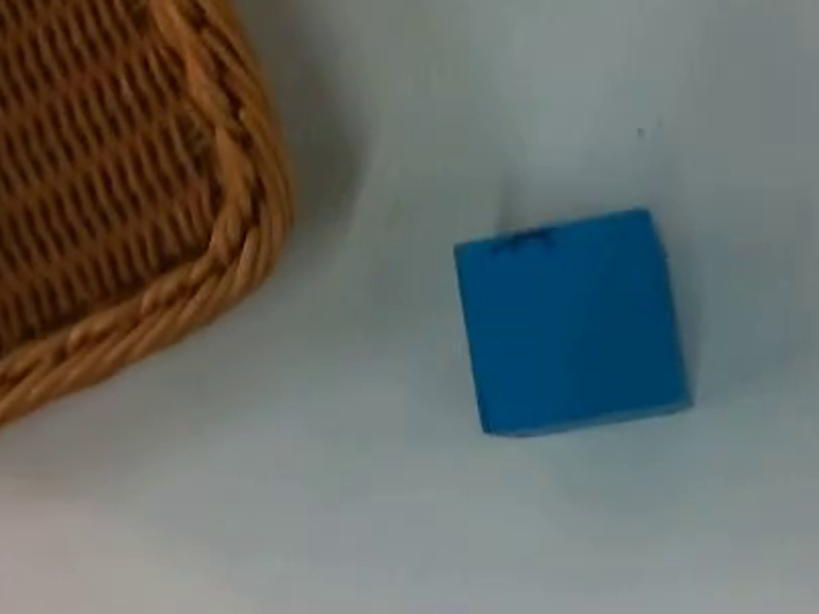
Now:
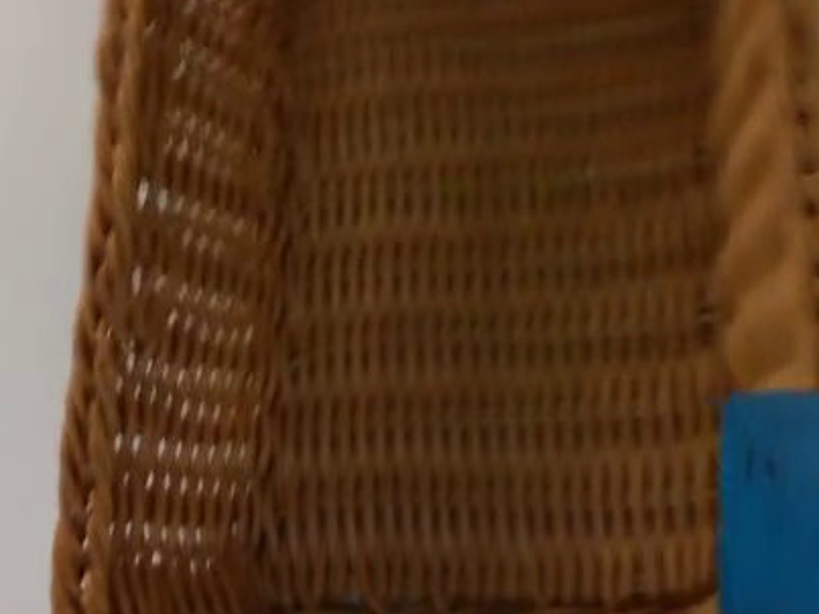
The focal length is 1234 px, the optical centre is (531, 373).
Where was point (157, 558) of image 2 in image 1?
out of view
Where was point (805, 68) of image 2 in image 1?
out of view
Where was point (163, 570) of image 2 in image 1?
out of view
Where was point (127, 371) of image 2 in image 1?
out of view
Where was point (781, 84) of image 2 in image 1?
out of view
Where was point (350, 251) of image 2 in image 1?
out of view
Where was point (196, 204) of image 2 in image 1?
out of view
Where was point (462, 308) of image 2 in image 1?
out of view
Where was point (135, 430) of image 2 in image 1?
out of view
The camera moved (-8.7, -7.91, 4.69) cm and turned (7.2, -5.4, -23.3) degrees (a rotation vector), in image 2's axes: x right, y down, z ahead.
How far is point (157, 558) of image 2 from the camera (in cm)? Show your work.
In image 1: out of view, so can't triangulate
Depth ~ 32.0 cm
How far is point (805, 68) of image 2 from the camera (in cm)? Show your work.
In image 1: out of view, so can't triangulate
Depth ~ 30.1 cm
